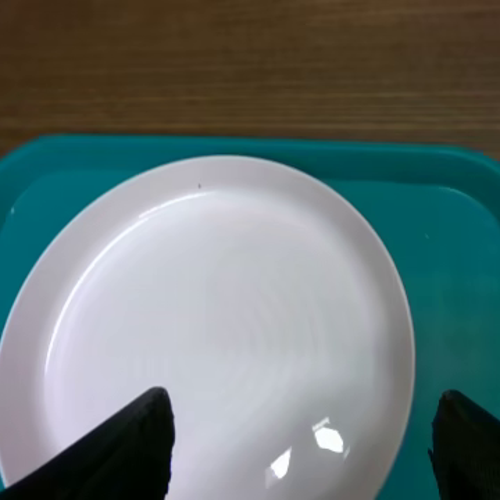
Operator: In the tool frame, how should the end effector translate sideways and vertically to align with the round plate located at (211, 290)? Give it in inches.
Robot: You'd move 1.7 inches left and 1.5 inches down.
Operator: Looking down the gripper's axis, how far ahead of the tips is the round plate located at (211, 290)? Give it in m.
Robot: 0.118 meters or so.
